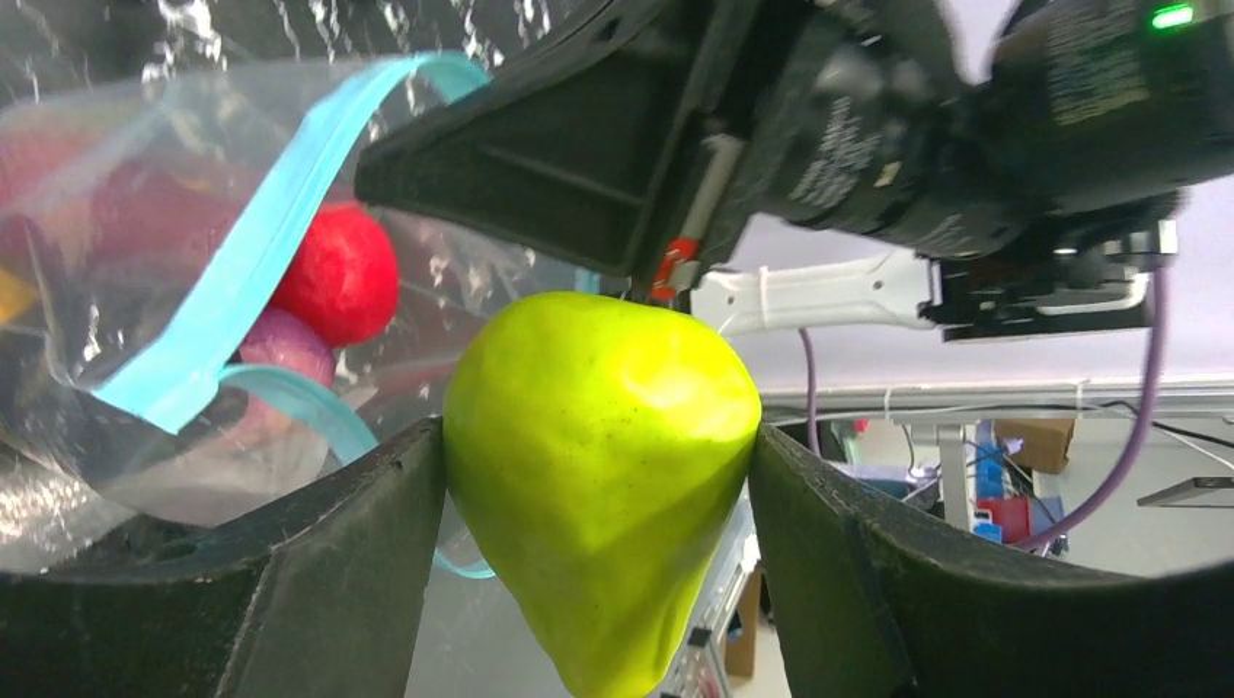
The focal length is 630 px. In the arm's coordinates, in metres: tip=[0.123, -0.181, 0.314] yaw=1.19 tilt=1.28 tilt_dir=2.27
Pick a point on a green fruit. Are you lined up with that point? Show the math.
Green fruit: pixel (601, 410)
Where the gripper would land if lowered vertically: (79, 431)
Gap right in the picture ≈ -0.028 m (measured parallel to the ground, though from here the point appears right of the landing spot)
Gap up in the picture ≈ 0.004 m
Picture right, in the arm's axes = (cos(yaw), sin(yaw)) = (cos(1.19), sin(1.19)) = (0.372, 0.928)
Picture up, in the arm's axes = (-sin(yaw), cos(yaw)) = (-0.928, 0.372)
Move = gap right × picture right + gap up × picture up = -0.028 × (0.372, 0.928) + 0.004 × (-0.928, 0.372) = (-0.014, -0.024) m
Target = tip + move = (0.123, -0.181) + (-0.014, -0.024) = (0.109, -0.205) m
Length of the move = √((-0.014)² + (-0.024)²) = 0.028 m
Lined up (within 0.02 m)? 0.028 ≥ 0.02, so no
